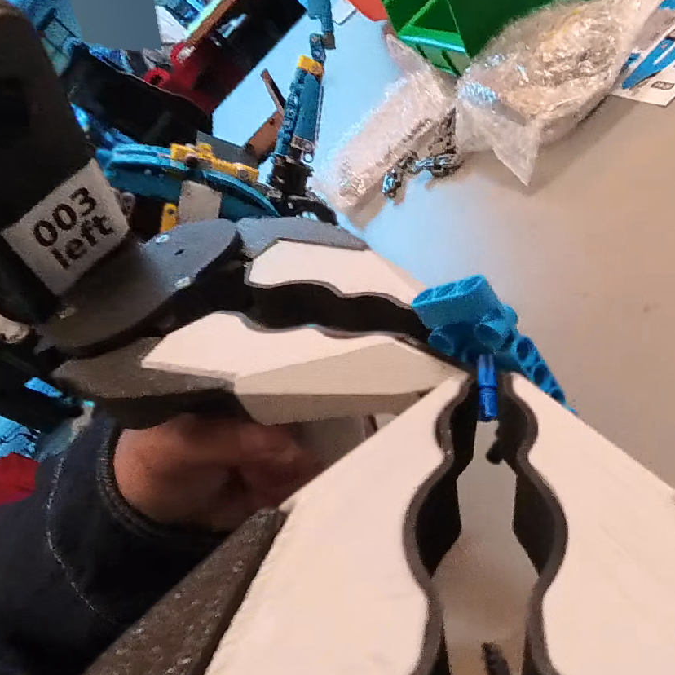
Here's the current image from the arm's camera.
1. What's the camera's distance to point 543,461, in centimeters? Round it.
About 10 centimeters from the camera.
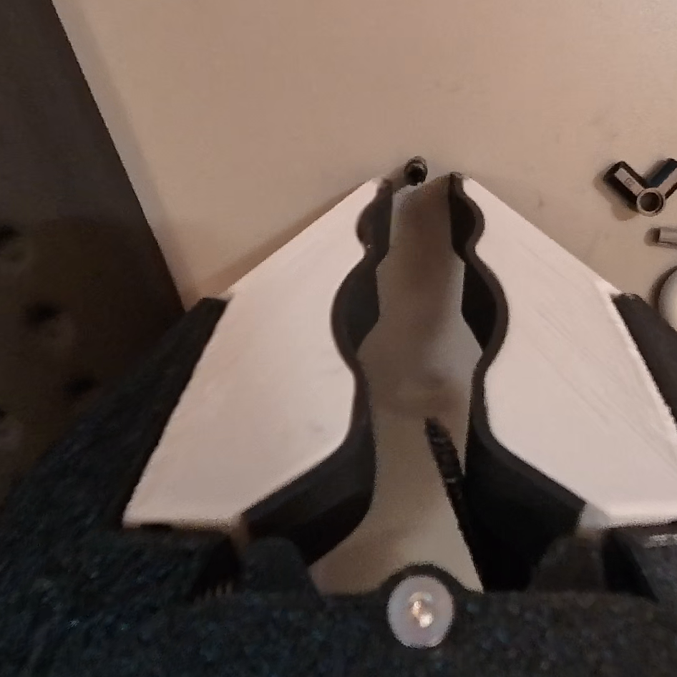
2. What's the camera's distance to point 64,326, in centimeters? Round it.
About 16 centimeters from the camera.
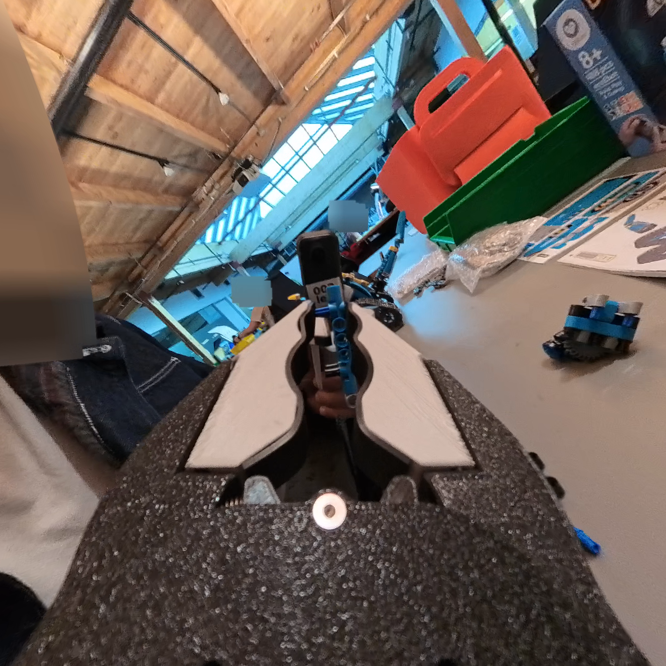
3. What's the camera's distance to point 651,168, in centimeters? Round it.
About 35 centimeters from the camera.
